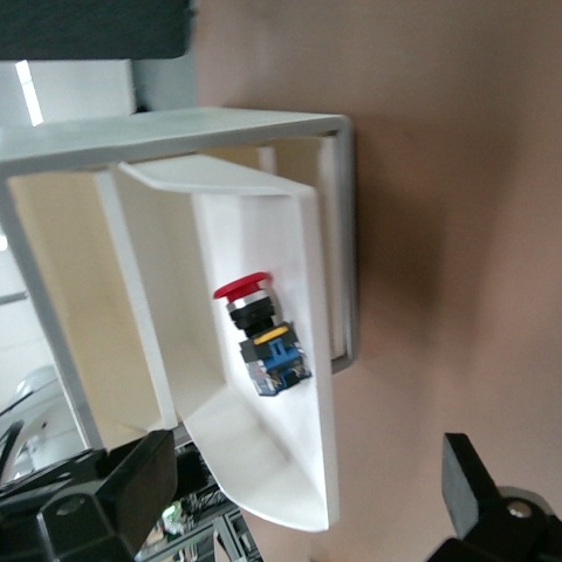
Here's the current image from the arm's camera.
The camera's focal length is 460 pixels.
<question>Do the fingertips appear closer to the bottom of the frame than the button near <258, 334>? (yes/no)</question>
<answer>Yes</answer>
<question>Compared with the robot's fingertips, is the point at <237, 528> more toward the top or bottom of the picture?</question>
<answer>Bottom</answer>
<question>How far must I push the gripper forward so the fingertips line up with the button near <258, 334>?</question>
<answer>Approx. 125 mm</answer>
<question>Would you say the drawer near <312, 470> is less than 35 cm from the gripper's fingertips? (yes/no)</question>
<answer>Yes</answer>
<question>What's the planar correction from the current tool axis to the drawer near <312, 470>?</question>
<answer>Left 10 mm, down 99 mm</answer>
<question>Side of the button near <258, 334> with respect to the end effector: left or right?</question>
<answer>Left</answer>
